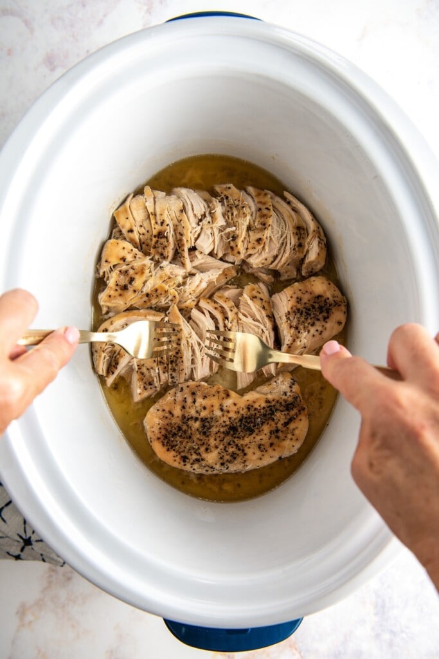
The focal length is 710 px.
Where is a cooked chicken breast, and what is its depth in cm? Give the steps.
Position in the image: (227, 426)
Edge pixels: (146, 434), (307, 417)
Size in the image = sqrt((307 - 146)^2 + (434 - 417)^2) = 162 px
Actual size: about 11.4 cm
Depth = focal length * actual size / size in the image = 710 * 11.4 / 162 = 50.0 cm
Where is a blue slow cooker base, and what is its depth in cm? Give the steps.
Position in the image: (231, 636)
Edge pixels: (175, 636), (296, 629)
Size in the image = sqrt((296 - 175)^2 + (636 - 629)^2) = 121 px
Actual size: about 7.9 cm
Depth = focal length * actual size / size in the image = 710 * 7.9 / 121 = 46.4 cm
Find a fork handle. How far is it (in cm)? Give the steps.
Position in the image: (316, 363)
Edge pixels: (270, 355), (400, 375)
Size in the image = sqrt((400 - 270)^2 + (375 - 355)^2) = 132 px
Actual size: about 7.8 cm
Depth = focal length * actual size / size in the image = 710 * 7.8 / 132 = 42.0 cm
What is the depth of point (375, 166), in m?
0.44
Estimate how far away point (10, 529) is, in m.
0.53
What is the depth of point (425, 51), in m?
0.56
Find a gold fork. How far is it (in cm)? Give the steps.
Position in the image: (258, 353)
Edge pixels: (207, 345), (400, 376)
Size in the image = sqrt((400 - 207)^2 + (376 - 345)^2) = 195 px
Actual size: about 12.9 cm
Depth = focal length * actual size / size in the image = 710 * 12.9 / 195 = 47.0 cm
